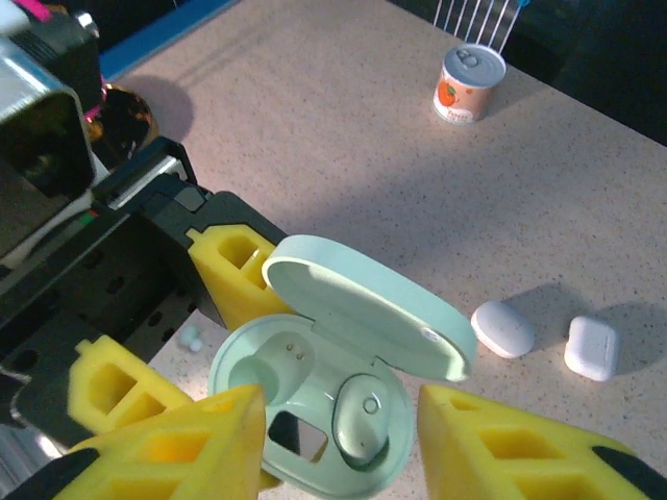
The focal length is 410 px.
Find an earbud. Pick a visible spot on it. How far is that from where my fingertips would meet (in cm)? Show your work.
Where the fingertips would meet: pixel (341, 405), depth ≈ 9.3 cm
Earbud: pixel (362, 410), depth ≈ 10.8 cm
Forward = object depth − fingertip depth = 10.8 − 9.3 = 1.5 cm
Right of the fingertips ≈ 0.6 cm
Down from the fingertips ≈ 0.7 cm
Total distance = √(forward² + right² + down²) = √(1.5² + 0.6² + 0.7²) = 1.8 cm
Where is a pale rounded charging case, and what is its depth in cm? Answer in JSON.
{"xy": [369, 320], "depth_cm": 11.5}
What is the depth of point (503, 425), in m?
0.070
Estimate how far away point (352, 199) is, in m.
0.476
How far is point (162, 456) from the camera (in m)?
0.072
